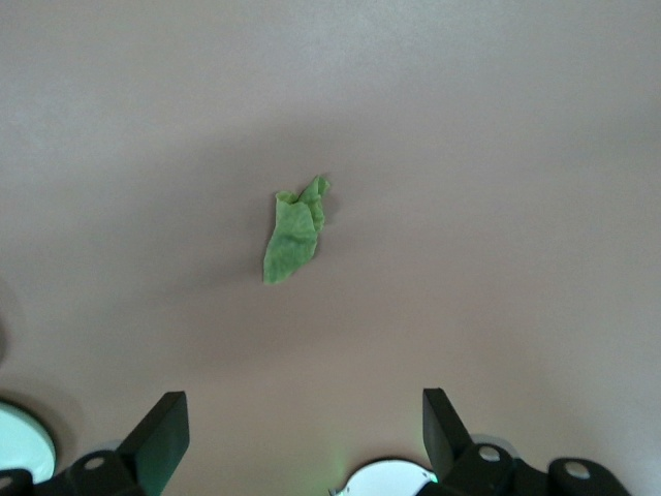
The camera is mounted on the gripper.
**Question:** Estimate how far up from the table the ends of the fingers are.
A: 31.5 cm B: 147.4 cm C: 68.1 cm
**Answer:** A

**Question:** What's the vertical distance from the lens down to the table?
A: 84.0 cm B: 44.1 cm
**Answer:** B

